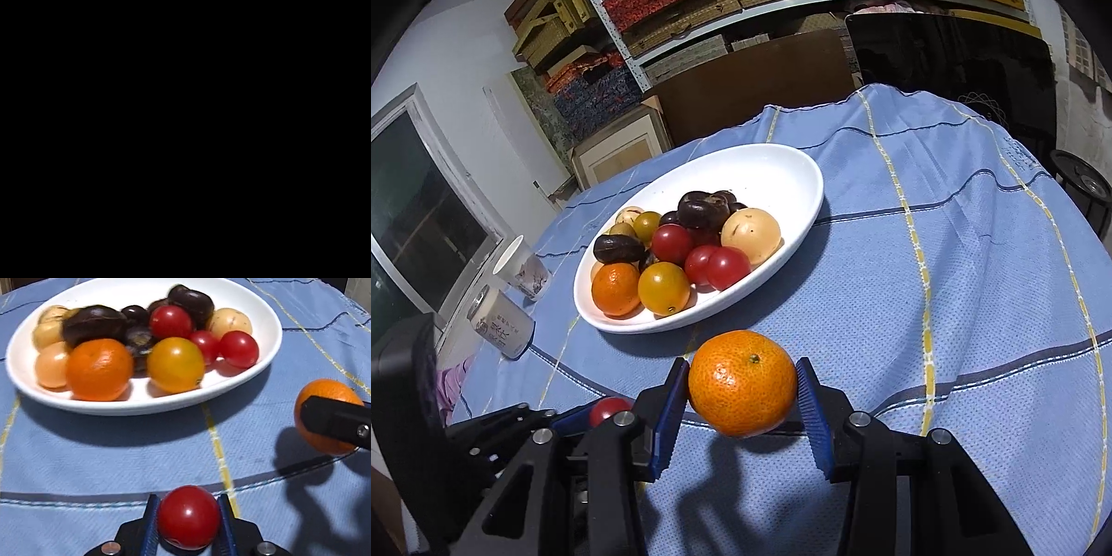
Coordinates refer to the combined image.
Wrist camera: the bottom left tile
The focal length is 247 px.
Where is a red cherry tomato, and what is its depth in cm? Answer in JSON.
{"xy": [189, 517], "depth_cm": 10.0}
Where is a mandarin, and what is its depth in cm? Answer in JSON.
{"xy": [328, 389], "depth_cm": 11.5}
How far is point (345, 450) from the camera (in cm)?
11.4
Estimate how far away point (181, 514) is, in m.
0.101
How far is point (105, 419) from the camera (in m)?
0.167
